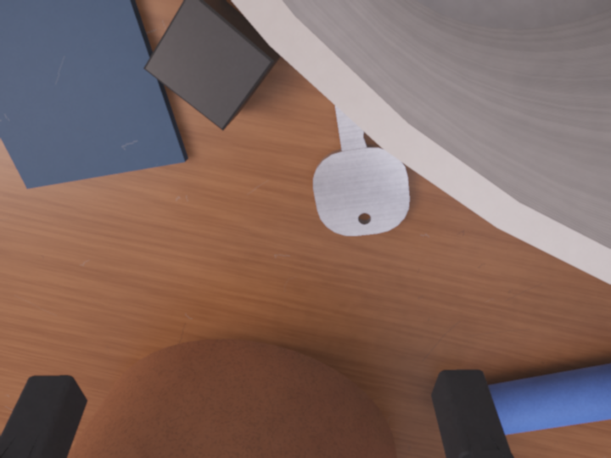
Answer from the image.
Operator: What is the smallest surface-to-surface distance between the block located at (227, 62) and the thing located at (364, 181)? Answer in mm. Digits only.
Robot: 14
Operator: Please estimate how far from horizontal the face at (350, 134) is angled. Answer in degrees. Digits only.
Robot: 0
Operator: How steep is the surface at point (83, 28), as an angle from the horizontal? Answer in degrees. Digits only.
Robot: 0
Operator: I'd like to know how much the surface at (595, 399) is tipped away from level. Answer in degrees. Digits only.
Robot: 38
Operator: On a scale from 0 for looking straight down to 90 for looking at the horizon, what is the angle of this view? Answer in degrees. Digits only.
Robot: 29
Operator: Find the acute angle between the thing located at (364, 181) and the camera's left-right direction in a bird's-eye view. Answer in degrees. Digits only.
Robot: 80
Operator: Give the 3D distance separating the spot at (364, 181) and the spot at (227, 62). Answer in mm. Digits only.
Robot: 50
